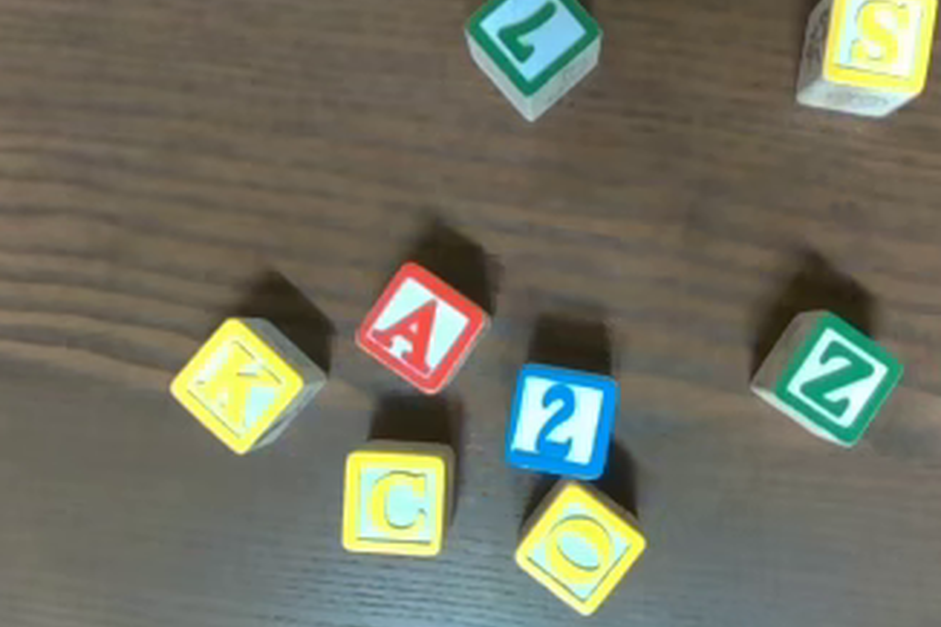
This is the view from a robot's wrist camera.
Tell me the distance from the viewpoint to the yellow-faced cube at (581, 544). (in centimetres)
Around 27.9 centimetres.
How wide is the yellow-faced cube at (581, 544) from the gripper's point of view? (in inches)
Around 1.2 inches.
